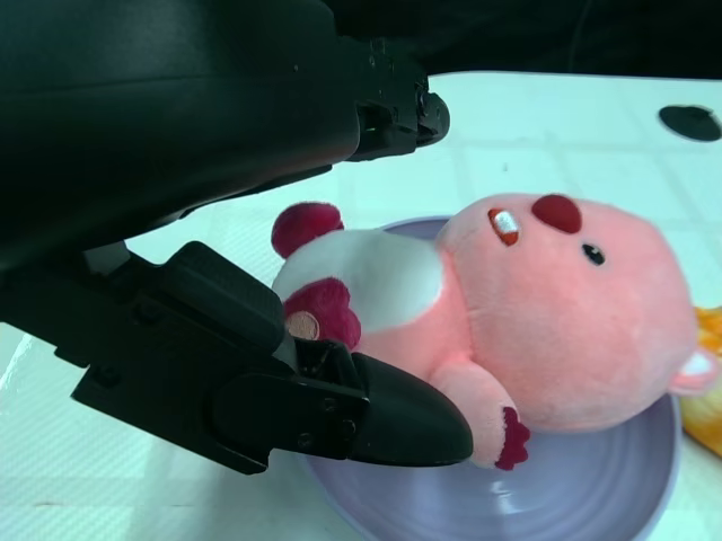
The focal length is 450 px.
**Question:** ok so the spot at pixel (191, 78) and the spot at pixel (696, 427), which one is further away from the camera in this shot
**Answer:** The spot at pixel (696, 427), I'd say.

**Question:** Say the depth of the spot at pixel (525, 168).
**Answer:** That's 35.7cm.

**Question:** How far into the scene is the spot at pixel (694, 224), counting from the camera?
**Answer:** Its depth is about 32.5cm.

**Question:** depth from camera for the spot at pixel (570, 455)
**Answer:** It's 21.4cm away.

